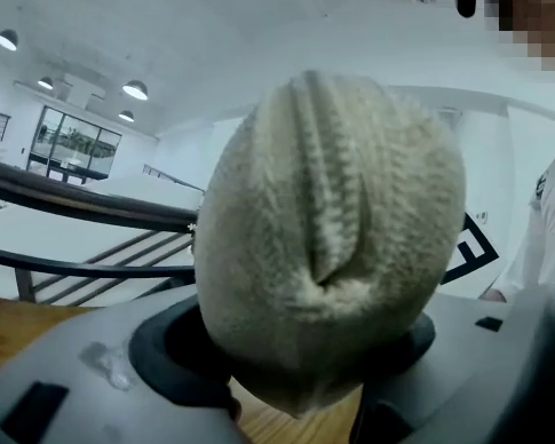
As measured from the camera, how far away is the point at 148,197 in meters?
1.527

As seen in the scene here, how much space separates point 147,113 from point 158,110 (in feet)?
1.778

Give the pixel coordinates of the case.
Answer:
(330, 244)

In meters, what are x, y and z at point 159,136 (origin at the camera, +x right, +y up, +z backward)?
(-4.059, 2.759, -4.767)

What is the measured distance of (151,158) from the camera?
4.856 m

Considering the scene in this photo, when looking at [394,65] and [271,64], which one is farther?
[271,64]

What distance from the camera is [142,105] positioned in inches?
137.39

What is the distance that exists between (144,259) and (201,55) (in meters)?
3.452

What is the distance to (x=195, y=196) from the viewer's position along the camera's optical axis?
6.471 feet

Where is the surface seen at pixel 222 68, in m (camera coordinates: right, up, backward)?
(-1.026, 2.721, -2.293)

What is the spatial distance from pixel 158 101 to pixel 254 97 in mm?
3789

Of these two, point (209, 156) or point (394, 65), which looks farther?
point (209, 156)

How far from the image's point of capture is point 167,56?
6.834 feet

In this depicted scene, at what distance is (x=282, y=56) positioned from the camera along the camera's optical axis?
1477 millimetres

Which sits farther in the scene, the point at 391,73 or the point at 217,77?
the point at 217,77

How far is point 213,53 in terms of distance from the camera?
209.2 cm

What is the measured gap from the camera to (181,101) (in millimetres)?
3241

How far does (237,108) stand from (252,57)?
947 mm
